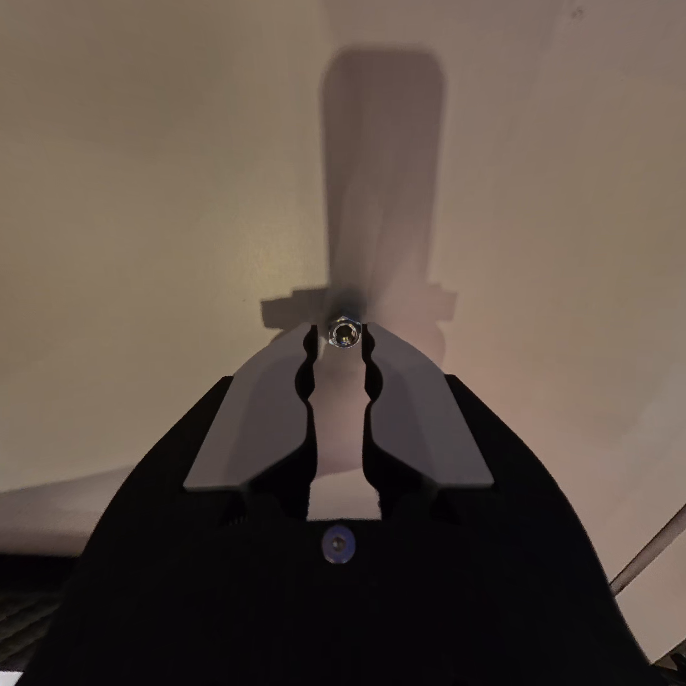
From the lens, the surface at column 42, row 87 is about 106 millimetres away.
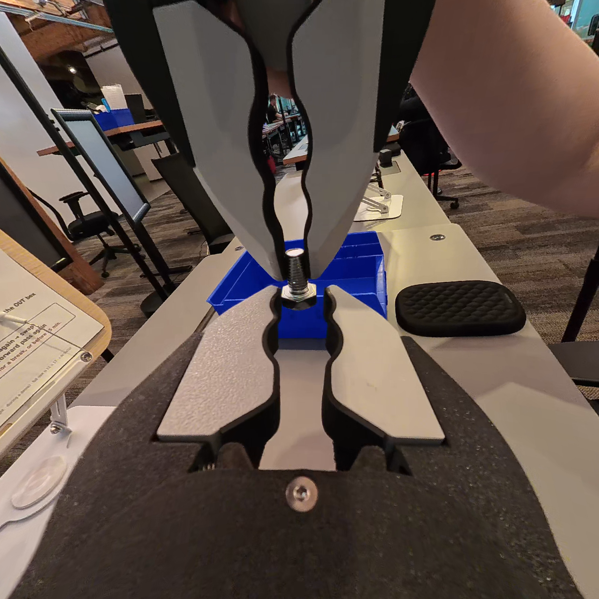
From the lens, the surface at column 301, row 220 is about 1058 millimetres away.
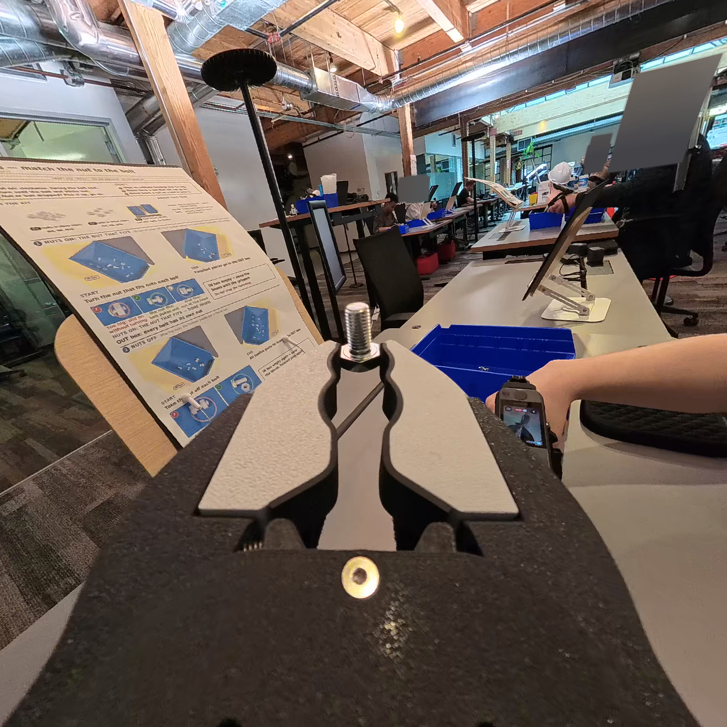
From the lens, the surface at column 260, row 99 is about 4565 millimetres away.
